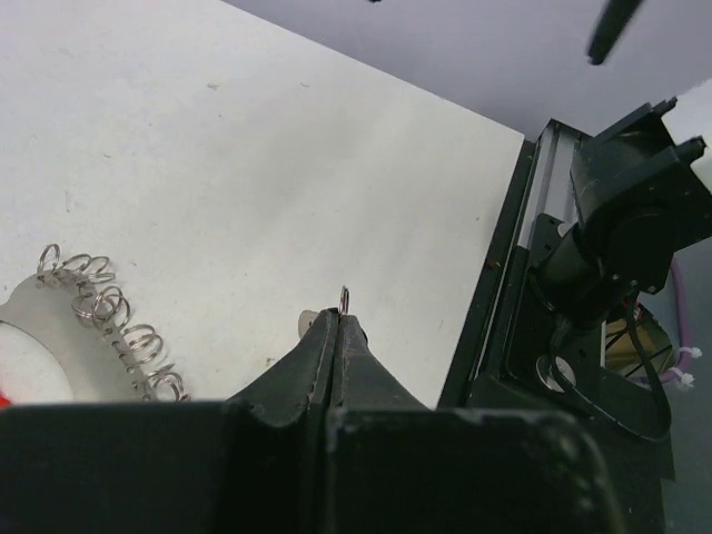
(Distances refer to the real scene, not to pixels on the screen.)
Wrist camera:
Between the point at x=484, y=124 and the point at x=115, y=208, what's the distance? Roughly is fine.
The distance is about 16 inches.

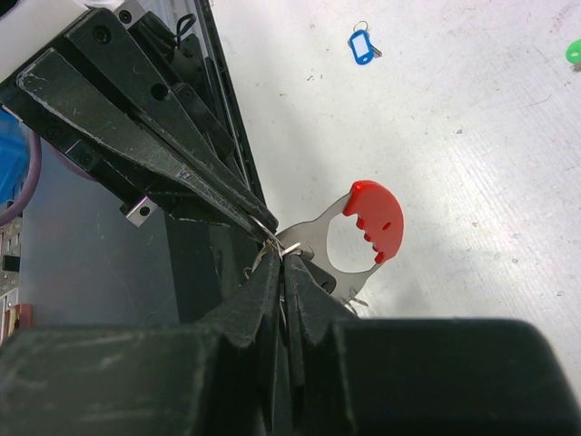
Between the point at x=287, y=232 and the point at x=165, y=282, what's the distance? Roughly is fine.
The distance is about 14 inches.

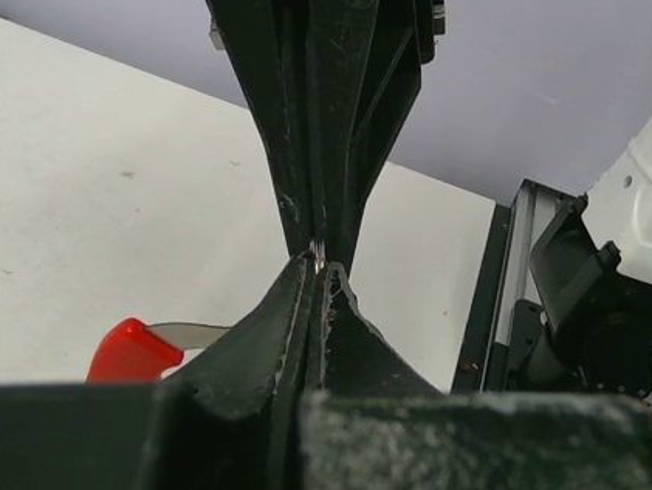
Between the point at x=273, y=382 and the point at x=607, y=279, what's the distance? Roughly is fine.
The distance is about 11 inches.

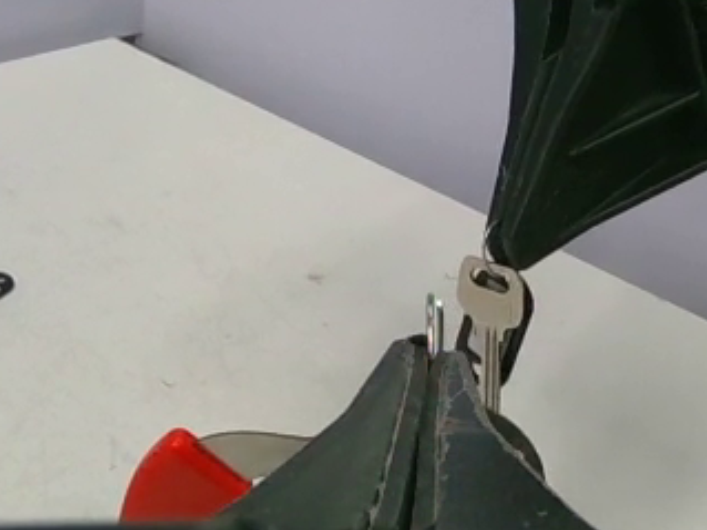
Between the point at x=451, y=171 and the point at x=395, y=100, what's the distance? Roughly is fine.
The distance is about 3 inches.

